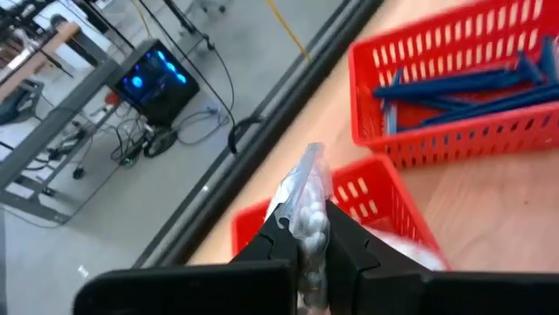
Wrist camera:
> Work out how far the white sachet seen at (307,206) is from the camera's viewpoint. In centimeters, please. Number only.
9.6
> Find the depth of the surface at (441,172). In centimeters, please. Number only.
21.1
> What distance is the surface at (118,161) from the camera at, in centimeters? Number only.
240.9
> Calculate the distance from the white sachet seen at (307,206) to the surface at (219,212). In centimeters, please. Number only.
21.0
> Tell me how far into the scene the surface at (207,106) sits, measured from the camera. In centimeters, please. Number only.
233.6
